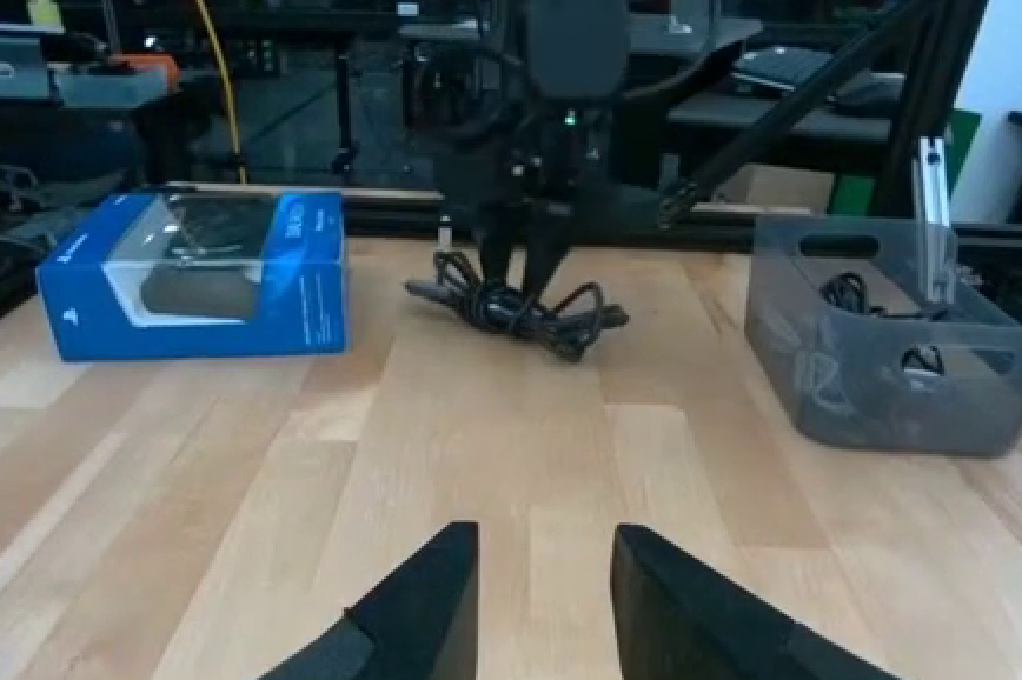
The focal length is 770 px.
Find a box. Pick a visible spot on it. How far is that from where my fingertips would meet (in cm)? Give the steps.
Where the fingertips would meet: pixel (548, 559), depth ≈ 11.0 cm
Box: pixel (191, 274), depth ≈ 48.6 cm
Ahead = object depth − fingertip depth = 48.6 − 11.0 = 37.6 cm
Right of the fingertips ≈ -19.3 cm
Down from the fingertips ≈ -11.6 cm
Distance = √(ahead² + right² + down²) = √(37.6² + (-19.3)² + (-11.6)²) = 43.8 cm
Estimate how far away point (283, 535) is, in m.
0.359
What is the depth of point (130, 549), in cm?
34.6
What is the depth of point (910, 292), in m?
0.519
